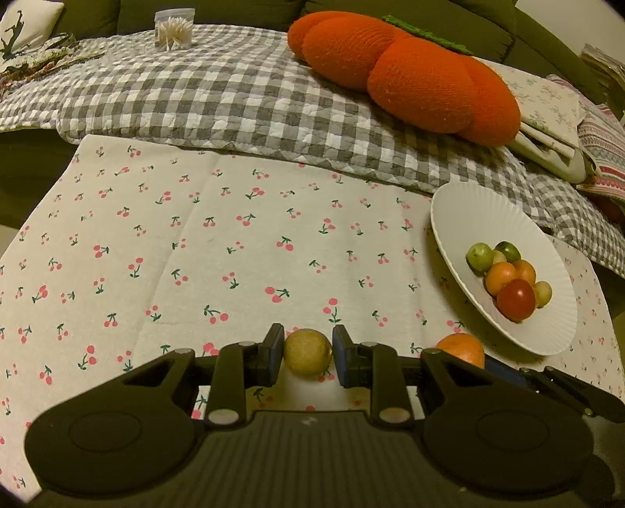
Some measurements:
Q1. Which is further off, the grey checked quilt at column 215, row 94 or the cherry-print tablecloth at column 195, row 254?
A: the grey checked quilt
B: the cherry-print tablecloth
A1. A

Q2. Please tell me whether point column 99, row 247 or point column 170, row 349 is farther from the camera.
A: point column 99, row 247
B: point column 170, row 349
A2. A

Q3. Does the small yellow fruit at column 308, row 353 lie beyond 4 inches of the camera?
A: No
B: Yes
A3. B

Q4. Is point column 461, row 89 more than 8 inches from where the picture was taken?
A: Yes
B: No
A4. A

